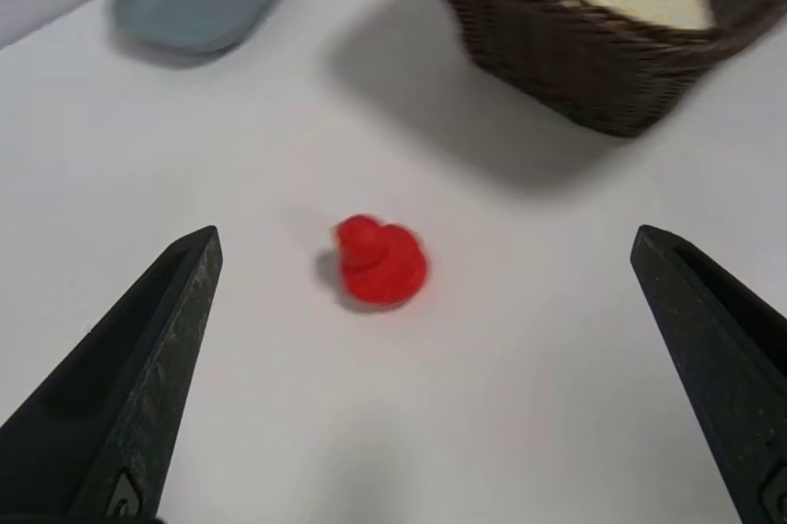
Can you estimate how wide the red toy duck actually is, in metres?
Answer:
Approximately 0.046 m.
